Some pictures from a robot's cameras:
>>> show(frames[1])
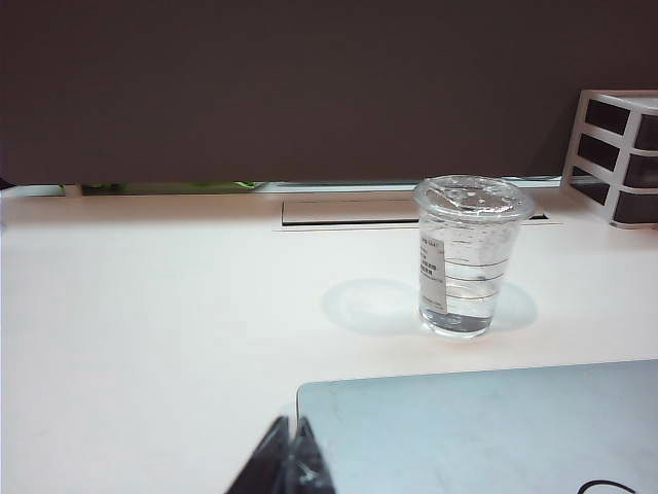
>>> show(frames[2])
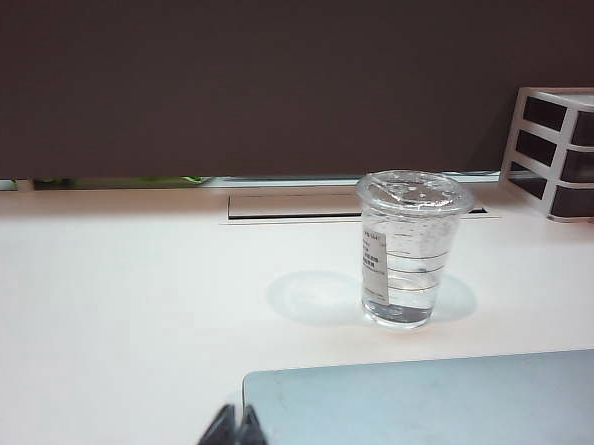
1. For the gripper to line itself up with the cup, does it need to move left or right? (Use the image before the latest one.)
right
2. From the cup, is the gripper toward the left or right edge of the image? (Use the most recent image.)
left
